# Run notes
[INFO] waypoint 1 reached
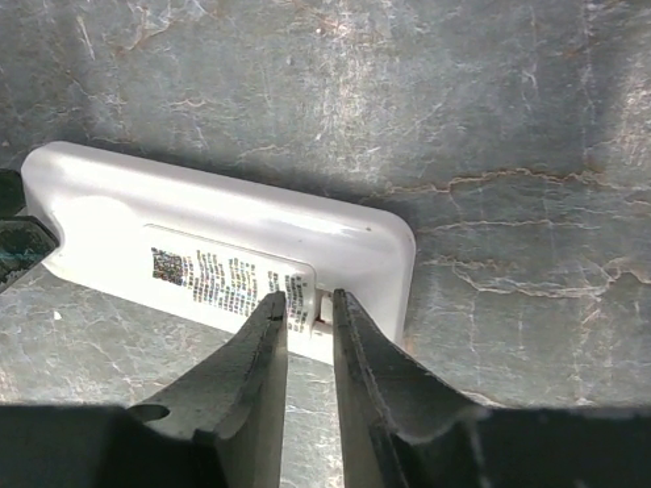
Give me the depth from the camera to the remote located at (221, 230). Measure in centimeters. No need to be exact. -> 16
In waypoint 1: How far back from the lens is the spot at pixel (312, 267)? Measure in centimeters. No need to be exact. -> 15
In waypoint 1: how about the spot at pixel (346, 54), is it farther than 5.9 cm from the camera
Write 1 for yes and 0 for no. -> 1
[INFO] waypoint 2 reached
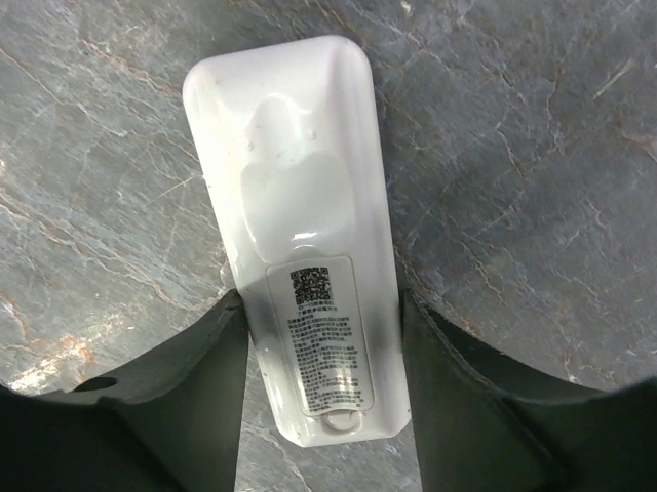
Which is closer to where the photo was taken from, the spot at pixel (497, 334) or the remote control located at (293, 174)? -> remote control located at (293, 174)
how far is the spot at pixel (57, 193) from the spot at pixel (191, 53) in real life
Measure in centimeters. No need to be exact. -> 6
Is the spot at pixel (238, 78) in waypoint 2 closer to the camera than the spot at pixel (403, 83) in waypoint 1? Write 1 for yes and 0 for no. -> 1
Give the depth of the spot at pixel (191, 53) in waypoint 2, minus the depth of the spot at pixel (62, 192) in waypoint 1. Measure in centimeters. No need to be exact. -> -6
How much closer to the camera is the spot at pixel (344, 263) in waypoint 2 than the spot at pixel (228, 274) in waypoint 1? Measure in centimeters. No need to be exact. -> 4
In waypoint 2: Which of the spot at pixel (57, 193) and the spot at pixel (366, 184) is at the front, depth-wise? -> spot at pixel (366, 184)
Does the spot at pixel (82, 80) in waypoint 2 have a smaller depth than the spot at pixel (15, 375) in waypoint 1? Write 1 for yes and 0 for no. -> 1
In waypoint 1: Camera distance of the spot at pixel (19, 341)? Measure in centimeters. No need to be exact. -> 25
